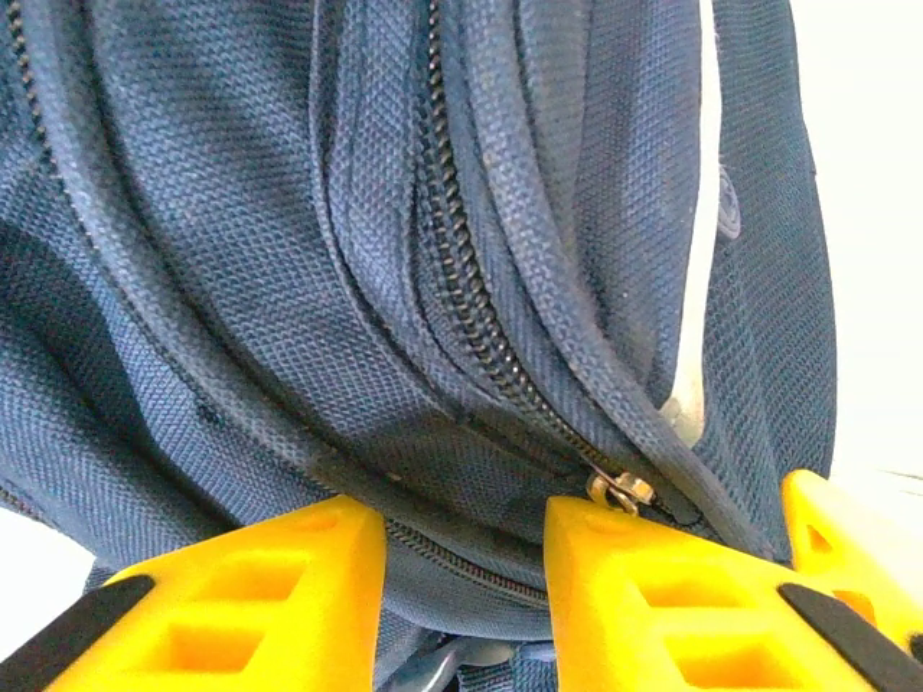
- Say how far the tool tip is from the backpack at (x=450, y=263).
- around 0.046 meters
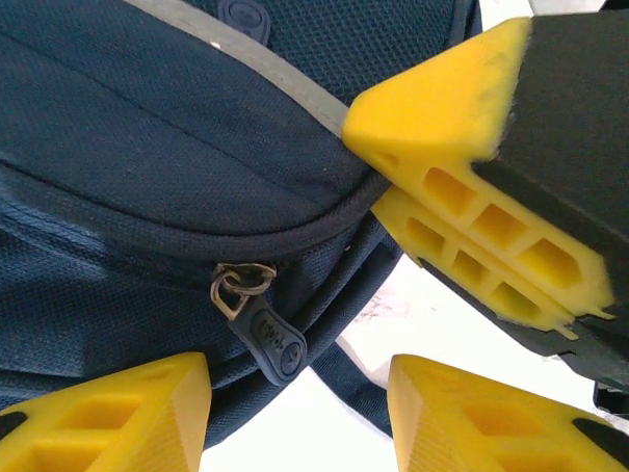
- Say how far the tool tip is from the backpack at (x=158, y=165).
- around 0.056 meters
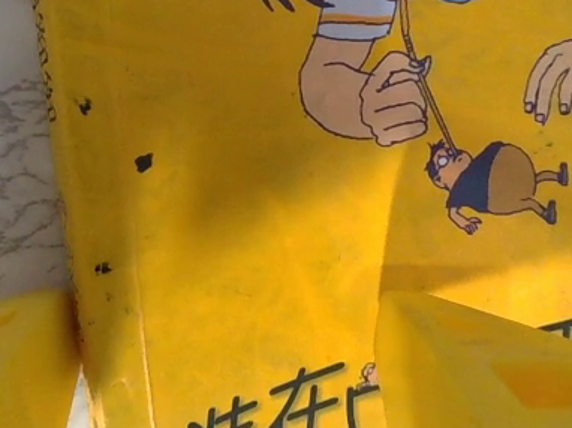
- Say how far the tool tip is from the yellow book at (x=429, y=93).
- around 0.051 meters
